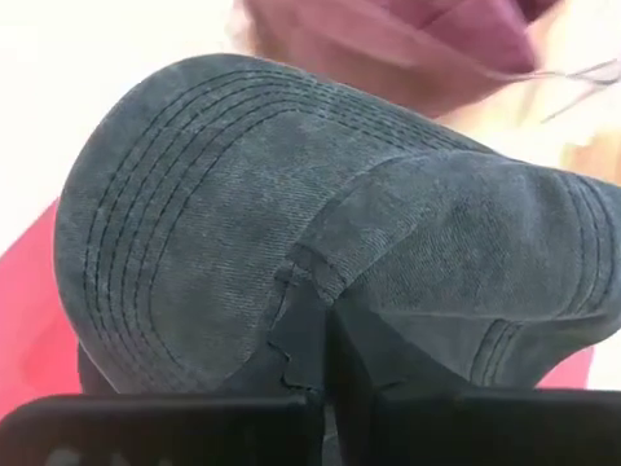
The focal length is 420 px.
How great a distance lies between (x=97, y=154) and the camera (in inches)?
4.70

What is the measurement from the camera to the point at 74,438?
0.03 metres

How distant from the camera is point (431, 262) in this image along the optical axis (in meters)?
0.11

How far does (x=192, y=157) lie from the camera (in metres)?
0.12

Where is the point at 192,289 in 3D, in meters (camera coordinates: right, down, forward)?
(-0.032, 0.015, 0.111)

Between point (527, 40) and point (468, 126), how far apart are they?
10.8cm

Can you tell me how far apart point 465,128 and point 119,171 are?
0.945ft

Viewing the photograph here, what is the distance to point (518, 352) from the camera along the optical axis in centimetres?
13.0

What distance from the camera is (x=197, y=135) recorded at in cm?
11.9

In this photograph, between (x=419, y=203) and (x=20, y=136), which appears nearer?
(x=419, y=203)

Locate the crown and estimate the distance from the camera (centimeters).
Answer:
[467, 240], 11.6 centimeters

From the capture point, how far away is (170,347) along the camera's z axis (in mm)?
114

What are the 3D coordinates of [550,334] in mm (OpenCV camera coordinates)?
(73, 31, 131)

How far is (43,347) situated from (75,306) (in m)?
0.12

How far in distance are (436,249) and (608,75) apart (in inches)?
15.93

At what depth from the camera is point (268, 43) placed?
0.31 m

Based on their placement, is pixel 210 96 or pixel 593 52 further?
pixel 593 52

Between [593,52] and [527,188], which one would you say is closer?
[527,188]
